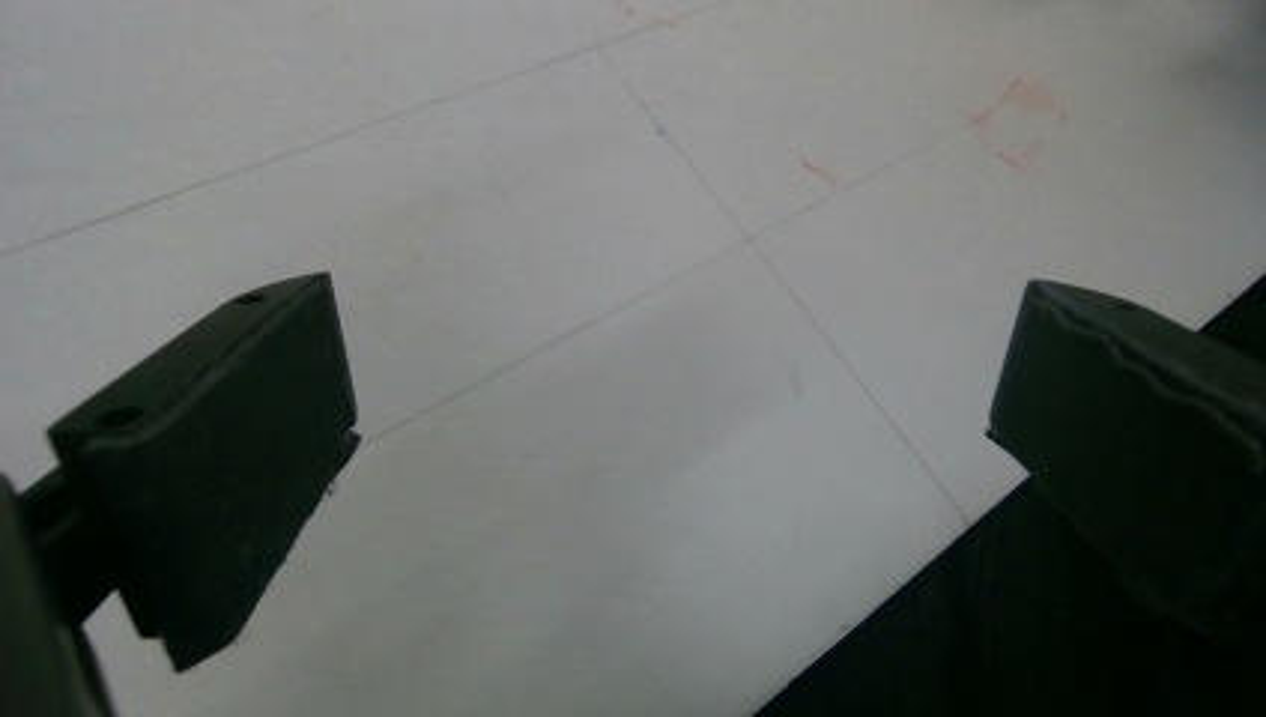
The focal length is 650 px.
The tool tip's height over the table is 75 mm.
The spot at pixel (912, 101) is 0 mm above the table.
